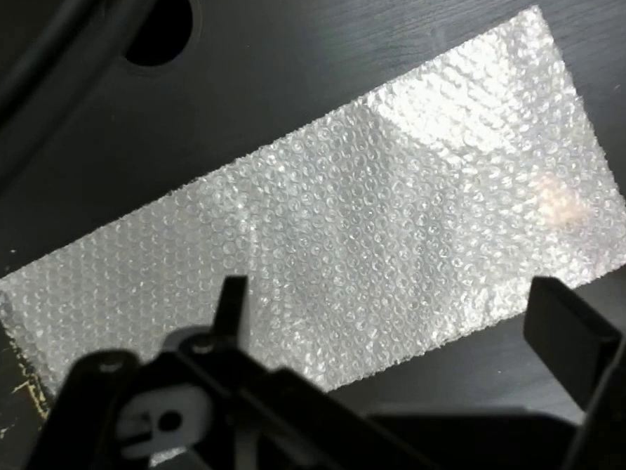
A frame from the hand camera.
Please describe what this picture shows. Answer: The picture shows a clear, roughly rectangular sheet of bubble wrap lying on a dark surface, with a black gripper in the foreground.
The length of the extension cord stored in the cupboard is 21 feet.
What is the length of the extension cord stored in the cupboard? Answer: 21 feet
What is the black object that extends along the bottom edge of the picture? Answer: It is part of a gripper, with its fingers reaching up into the view.
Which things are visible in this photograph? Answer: A sheet of bubble wrap, a dark surface with a round hole, and parts of a black gripper are visible.
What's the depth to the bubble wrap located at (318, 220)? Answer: 430 mm.
